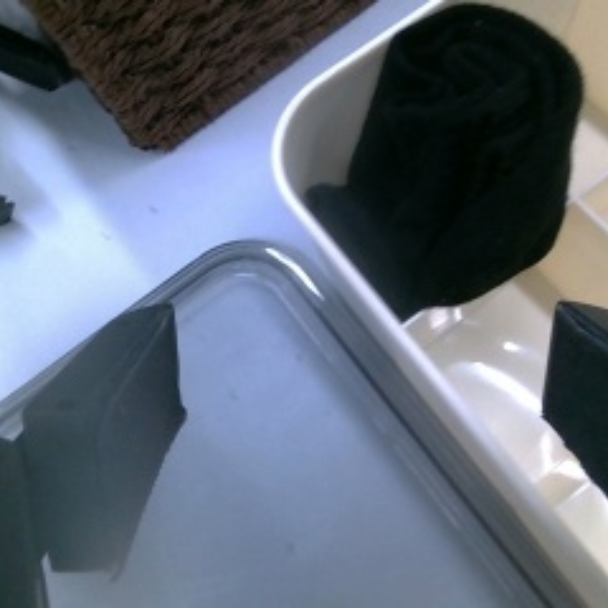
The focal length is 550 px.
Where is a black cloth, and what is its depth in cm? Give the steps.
Pixel: (442, 216)
Endpoints: (368, 115), (561, 222)
Span in pixels = sqrt((561 - 368)^2 + (222 - 115)^2) = 221 px
Physical span: about 5.7 cm
Depth = focal length * physical span / span in pixels = 550 * 5.7 / 221 = 14.2 cm
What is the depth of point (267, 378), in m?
0.20
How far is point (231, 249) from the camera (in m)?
0.21
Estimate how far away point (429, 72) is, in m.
0.15
